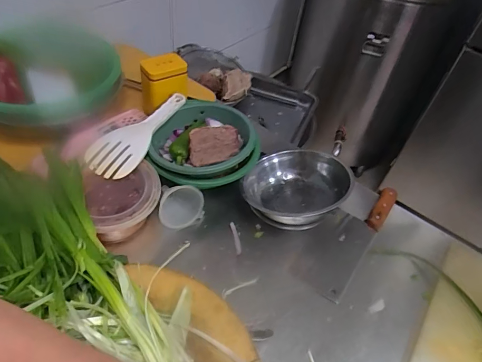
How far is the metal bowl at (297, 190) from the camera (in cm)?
67.4
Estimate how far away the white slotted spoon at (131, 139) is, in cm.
67.8
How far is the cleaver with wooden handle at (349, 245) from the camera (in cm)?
69.4
